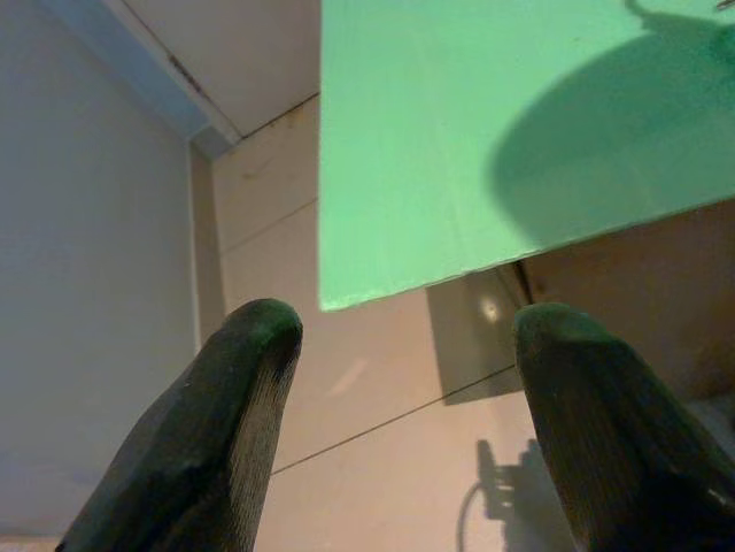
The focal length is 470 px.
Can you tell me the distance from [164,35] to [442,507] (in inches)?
41.39

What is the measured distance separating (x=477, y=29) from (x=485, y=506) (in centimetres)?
58.9

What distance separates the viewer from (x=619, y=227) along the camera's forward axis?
189 mm

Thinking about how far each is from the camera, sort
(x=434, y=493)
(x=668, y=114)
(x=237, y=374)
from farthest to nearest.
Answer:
(x=434, y=493), (x=668, y=114), (x=237, y=374)

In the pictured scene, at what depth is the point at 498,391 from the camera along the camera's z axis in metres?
0.704

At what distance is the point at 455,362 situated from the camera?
753 mm

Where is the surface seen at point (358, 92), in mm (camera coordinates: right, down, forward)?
(-8, -130, 329)

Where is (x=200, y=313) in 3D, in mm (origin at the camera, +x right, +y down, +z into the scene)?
(-324, 71, 892)

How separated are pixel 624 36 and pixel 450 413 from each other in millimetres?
583

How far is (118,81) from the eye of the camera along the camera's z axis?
39.36 inches

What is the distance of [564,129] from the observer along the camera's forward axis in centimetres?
23.1

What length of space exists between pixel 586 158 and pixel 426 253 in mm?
86

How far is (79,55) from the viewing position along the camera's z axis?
2.996 ft

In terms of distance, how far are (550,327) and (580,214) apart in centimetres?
13.3

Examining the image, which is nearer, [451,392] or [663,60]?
[663,60]

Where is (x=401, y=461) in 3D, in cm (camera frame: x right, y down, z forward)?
(4.9, 28.6, 71.7)

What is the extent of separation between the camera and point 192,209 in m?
1.037

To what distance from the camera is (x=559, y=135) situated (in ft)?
0.755

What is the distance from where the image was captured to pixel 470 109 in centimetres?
26.9

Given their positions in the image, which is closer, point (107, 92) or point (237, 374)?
point (237, 374)

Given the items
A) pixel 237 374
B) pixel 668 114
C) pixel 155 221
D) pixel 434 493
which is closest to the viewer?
pixel 237 374

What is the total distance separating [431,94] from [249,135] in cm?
101.8

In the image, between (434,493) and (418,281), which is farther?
(434,493)
